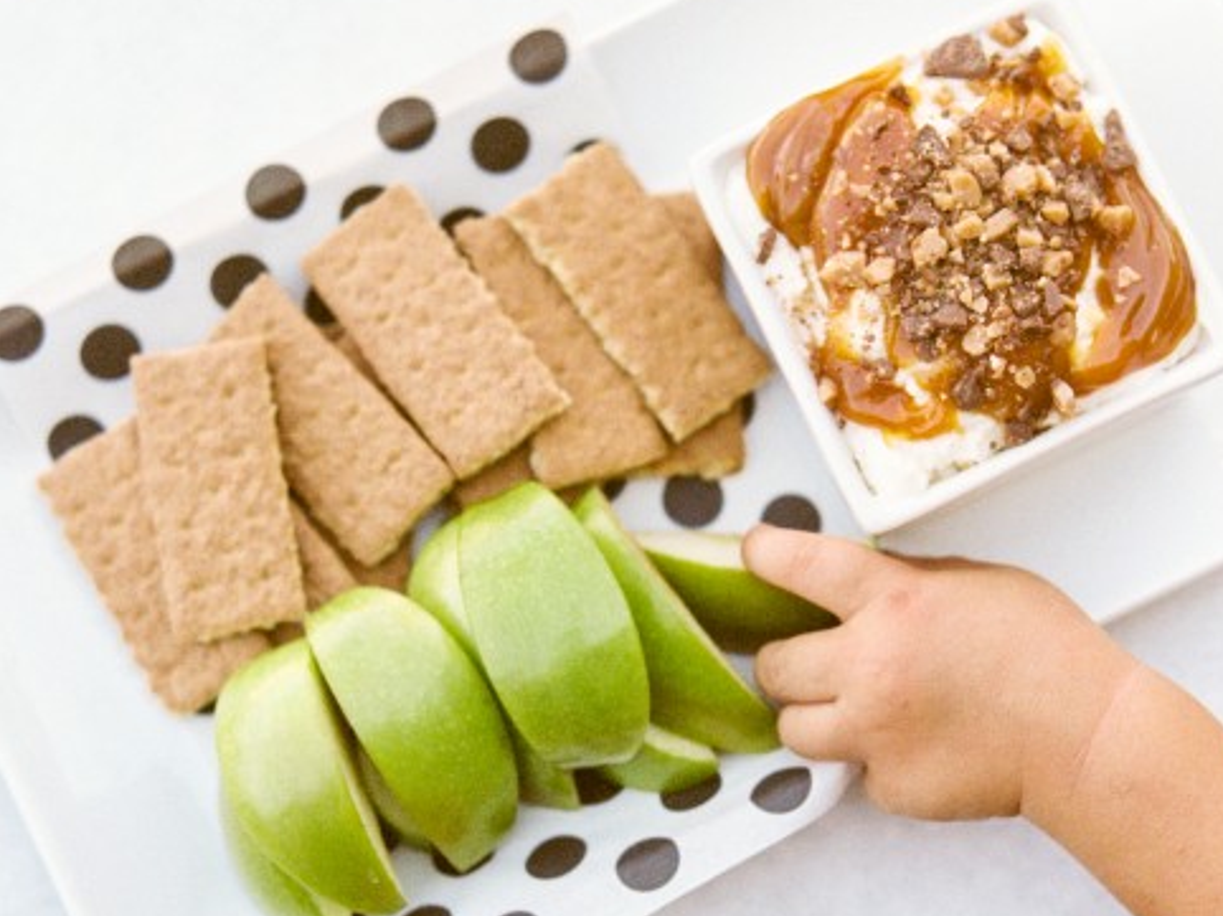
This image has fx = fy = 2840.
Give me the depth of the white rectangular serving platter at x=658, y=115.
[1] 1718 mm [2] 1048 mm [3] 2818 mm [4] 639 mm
4
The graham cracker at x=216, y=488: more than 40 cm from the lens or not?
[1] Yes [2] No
1
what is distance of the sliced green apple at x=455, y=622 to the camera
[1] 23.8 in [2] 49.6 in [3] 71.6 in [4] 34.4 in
1
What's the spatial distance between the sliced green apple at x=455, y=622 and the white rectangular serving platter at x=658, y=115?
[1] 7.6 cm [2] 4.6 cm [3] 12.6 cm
3
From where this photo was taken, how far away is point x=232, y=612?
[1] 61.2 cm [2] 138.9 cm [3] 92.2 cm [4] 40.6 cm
1
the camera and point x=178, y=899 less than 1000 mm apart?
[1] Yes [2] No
1
